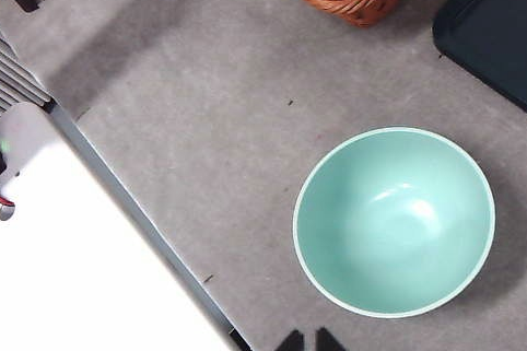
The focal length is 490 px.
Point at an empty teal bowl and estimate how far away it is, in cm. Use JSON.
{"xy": [395, 221], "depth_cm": 34.7}
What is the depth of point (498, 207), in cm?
33.3
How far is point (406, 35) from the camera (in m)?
0.393
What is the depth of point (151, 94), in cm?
45.5
